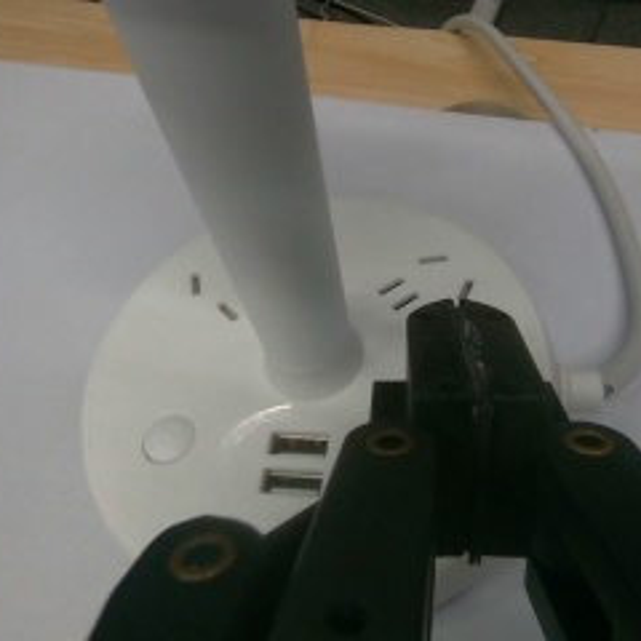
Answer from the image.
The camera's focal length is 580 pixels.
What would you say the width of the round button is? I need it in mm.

About 11 mm

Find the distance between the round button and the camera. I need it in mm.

About 133 mm

